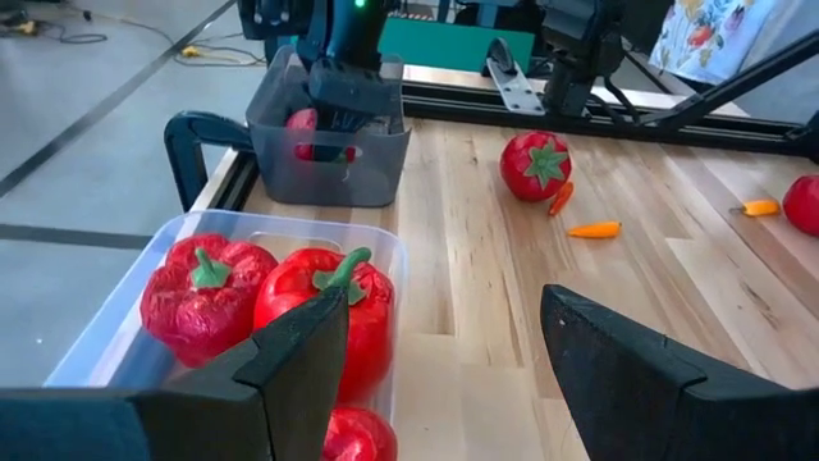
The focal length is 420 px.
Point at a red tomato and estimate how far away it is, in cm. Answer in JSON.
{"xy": [535, 161], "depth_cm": 38.8}
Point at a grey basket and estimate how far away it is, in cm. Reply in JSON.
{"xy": [302, 181], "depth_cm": 36.1}
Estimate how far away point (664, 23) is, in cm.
337.0
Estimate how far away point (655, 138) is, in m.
0.563
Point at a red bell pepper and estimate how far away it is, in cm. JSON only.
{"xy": [360, 441], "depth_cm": 15.5}
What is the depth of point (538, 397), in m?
0.268
